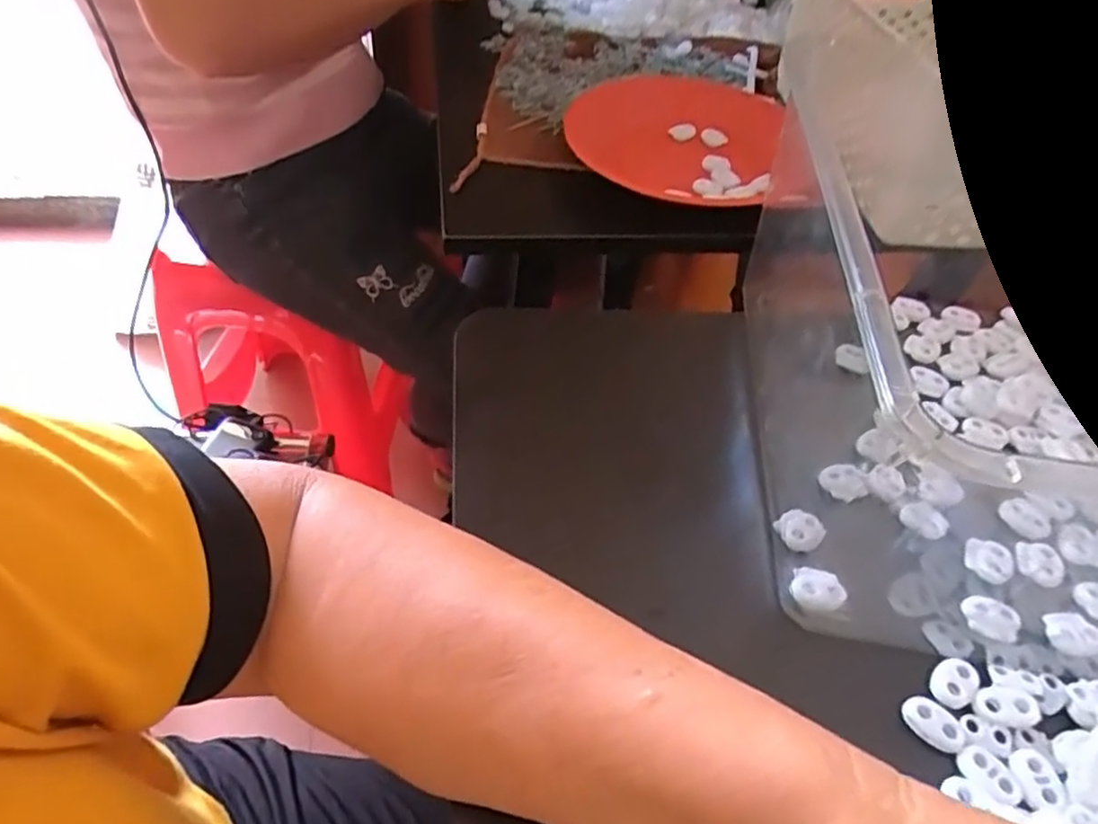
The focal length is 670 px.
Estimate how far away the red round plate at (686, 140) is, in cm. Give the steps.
Opposite edges: (564, 114), (776, 156)
True size ≈ 18.1 cm
Apparent size = √((776 - 564)² + (156 - 114)²) = 216 px
Depth = focal length × true size / apparent size = 670 × 18.1 / 216 = 56.1 cm
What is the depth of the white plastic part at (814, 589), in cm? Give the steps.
Opposite edges: (788, 591), (846, 591)
True size ≈ 2.6 cm
Apparent size = 846 - 788 = 58 px
Depth = focal length × true size / apparent size = 670 × 2.6 / 58 = 30.0 cm
